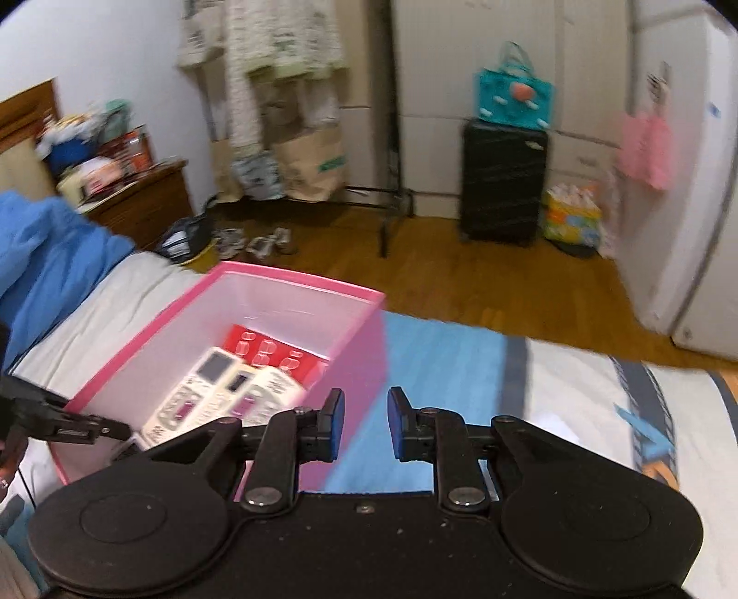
depth offset point [606, 209] relative to point [425, 29] - 0.206 meters.
nearer the camera, point [211, 240] or point [350, 478] - Point [350, 478].
greater camera distance (point [560, 401], point [609, 108]) - Point [609, 108].
point [609, 108] ↔ point [606, 209] distance - 0.472 meters.
point [635, 329] z-depth - 0.964 meters.
point [211, 240] ↔ point [350, 478] distance - 1.014 meters.
